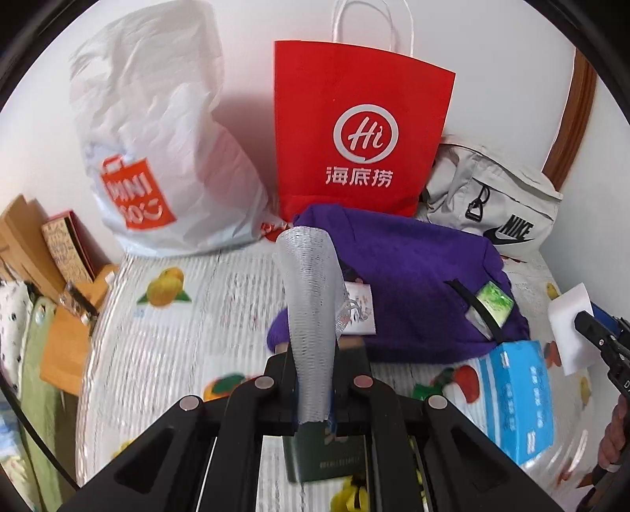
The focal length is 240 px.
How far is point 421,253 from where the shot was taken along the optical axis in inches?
13.75

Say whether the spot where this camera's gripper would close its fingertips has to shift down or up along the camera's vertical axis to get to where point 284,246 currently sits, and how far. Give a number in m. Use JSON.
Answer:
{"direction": "up", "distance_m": 0.047}

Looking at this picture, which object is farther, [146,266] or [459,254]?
[459,254]

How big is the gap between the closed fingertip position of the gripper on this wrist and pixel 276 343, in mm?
114

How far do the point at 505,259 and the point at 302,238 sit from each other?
48.2 centimetres

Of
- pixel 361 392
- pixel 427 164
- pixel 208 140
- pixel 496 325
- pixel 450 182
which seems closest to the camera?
pixel 361 392

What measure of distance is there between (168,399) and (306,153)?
0.337 metres

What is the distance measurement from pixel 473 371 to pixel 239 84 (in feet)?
1.726

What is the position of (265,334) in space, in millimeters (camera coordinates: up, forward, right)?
(-68, 264, -52)

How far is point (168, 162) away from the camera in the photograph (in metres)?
0.182

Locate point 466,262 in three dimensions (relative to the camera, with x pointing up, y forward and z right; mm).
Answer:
(19, 343, 258)

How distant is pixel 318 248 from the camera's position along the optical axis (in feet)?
0.359

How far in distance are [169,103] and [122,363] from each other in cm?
29.2

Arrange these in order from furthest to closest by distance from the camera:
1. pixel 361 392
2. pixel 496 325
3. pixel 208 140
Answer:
pixel 496 325 > pixel 208 140 > pixel 361 392

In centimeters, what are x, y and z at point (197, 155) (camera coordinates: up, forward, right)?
(11.2, 19.1, -10.8)

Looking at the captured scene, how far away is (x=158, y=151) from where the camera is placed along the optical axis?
0.171 m

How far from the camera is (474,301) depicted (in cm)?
27.6

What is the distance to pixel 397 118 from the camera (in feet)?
0.793

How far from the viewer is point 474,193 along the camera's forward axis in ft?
1.021

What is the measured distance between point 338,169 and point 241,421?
31.1 cm

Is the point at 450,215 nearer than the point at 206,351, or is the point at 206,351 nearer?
the point at 206,351

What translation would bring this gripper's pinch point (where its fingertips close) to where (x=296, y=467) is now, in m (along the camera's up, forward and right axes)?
(-0.107, 0.005, -0.011)

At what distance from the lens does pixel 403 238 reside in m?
0.357

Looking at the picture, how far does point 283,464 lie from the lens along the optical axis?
178mm

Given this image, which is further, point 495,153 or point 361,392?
point 495,153

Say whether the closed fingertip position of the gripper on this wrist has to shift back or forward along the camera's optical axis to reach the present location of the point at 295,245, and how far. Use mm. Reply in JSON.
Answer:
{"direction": "back", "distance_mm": 22}

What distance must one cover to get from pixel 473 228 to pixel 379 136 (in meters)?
0.230
